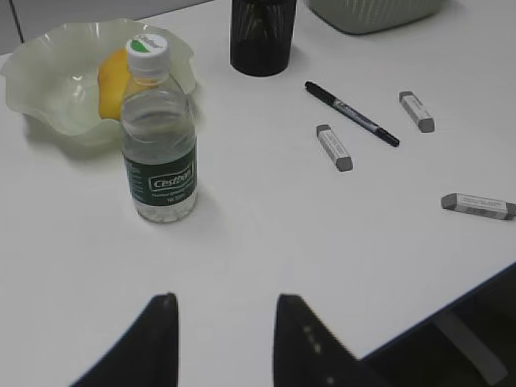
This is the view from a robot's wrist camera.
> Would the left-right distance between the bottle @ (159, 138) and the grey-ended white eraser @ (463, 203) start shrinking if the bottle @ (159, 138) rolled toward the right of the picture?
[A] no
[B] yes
[B]
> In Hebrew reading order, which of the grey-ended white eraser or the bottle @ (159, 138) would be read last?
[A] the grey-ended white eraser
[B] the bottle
[B]
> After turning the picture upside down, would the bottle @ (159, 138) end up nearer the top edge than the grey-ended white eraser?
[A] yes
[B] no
[B]
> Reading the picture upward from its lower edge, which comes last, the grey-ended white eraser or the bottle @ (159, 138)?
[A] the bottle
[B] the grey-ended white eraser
[A]
